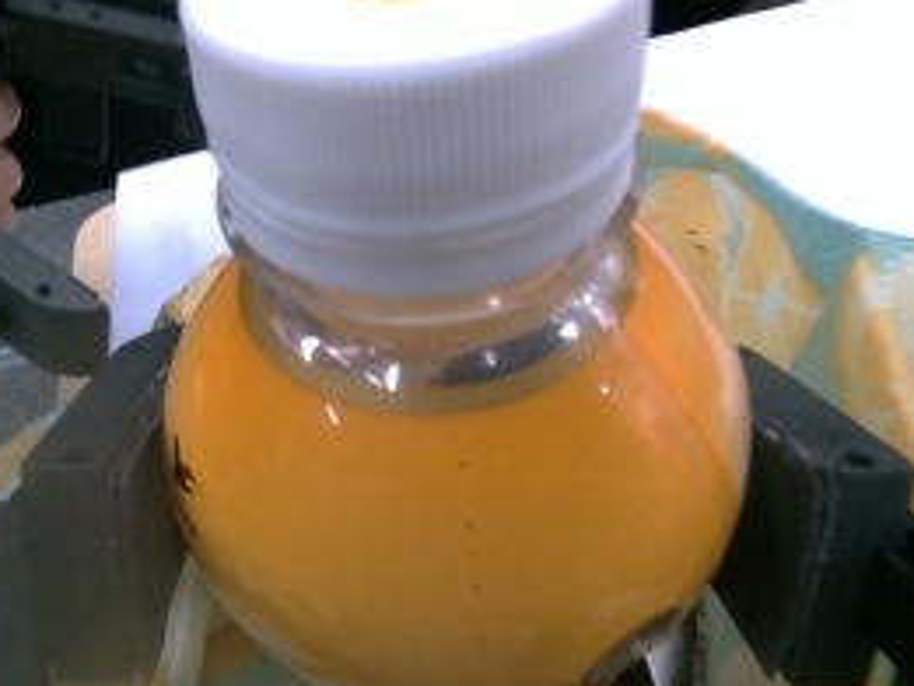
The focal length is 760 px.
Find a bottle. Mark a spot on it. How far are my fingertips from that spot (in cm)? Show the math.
Where the fingertips would meet: at (419, 375), depth ~ 11.2 cm
Bottle: at (457, 397), depth ~ 6.3 cm
Forward = object depth - fingertip depth = 6.3 - 11.2 = -4.9 cm
Right of the fingertips ~ -0.1 cm
Down from the fingertips ~ -0.1 cm
Total distance = sqrt(forward**2 + right**2 + down**2) = sqrt((-4.9)**2 + (-0.1)**2 + (-0.1)**2) = 4.9 cm
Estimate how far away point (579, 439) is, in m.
0.07
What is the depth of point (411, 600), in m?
0.07
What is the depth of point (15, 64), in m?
0.20
